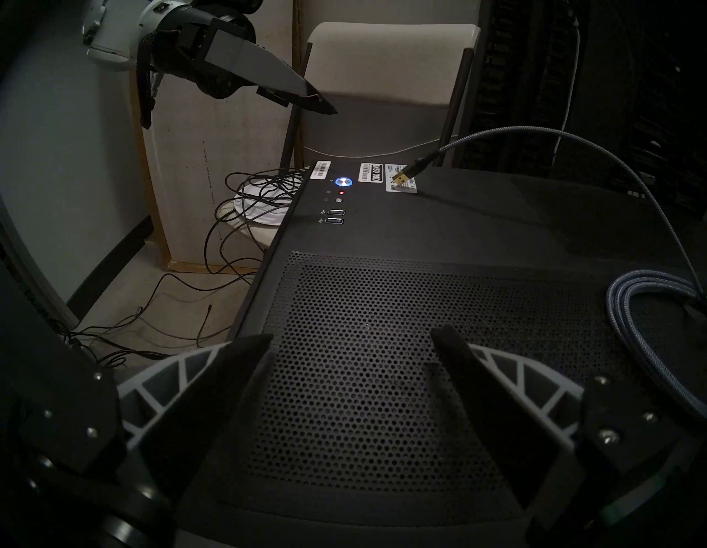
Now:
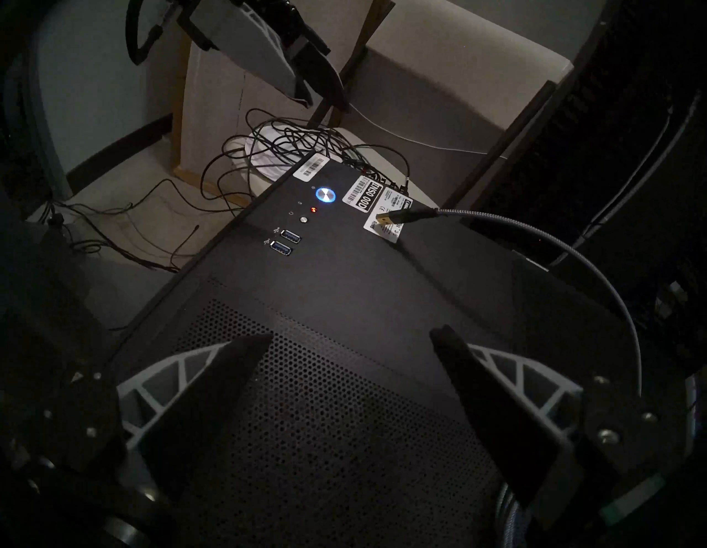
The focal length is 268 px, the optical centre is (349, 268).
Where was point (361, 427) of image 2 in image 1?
[474, 304]
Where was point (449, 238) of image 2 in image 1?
[453, 179]
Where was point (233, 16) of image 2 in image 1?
[246, 49]
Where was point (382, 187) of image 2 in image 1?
[383, 165]
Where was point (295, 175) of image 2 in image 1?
[312, 178]
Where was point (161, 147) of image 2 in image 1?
[148, 250]
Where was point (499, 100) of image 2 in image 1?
[432, 84]
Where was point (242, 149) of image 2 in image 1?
[234, 211]
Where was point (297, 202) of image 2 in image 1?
[326, 192]
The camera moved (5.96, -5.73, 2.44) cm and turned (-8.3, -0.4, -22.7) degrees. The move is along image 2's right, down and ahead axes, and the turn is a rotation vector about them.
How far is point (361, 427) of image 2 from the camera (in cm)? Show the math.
In image 1: (474, 304)
Lens distortion: too large to triangulate
Depth ≈ 13.6 cm
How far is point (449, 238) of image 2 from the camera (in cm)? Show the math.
In image 1: (453, 179)
Lens distortion: small
Corrected for the turn = (453, 179) rotated by (8.3, 0.4, 22.7) degrees = (496, 185)
Shift in y = 185 − 238 = -53 px
Pixels from centre = 185 − 268 = -83 px
Depth = (focal length × move down − pixels from centre × move ahead) / shift = (268 × (-5.73) − (-83) × 2.44) / (-53) = (-1535.64 − (-202.52)) / (-53) = -1333.12 / (-53) = 25.2 cm
